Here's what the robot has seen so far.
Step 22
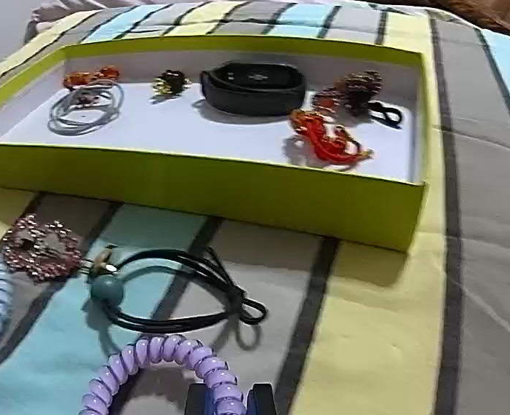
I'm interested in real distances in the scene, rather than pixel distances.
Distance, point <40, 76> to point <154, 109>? 116 mm
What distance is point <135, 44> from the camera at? 321 mm
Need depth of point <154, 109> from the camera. 283 mm
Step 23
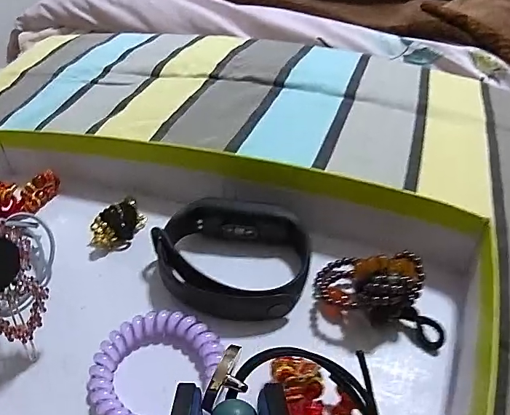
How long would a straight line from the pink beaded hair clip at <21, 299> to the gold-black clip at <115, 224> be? 60 mm
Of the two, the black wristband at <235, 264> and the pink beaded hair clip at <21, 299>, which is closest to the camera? the pink beaded hair clip
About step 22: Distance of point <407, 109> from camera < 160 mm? no
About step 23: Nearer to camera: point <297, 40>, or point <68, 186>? point <68, 186>
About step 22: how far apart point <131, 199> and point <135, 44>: 170 mm
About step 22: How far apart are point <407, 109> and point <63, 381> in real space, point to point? 240 mm
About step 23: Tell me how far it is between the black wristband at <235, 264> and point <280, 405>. 95 mm
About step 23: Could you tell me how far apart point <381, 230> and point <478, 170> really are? 106 mm
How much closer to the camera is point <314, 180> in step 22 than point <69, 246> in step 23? 37 mm
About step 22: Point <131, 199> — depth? 207 mm
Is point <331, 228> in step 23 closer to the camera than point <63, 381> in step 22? no
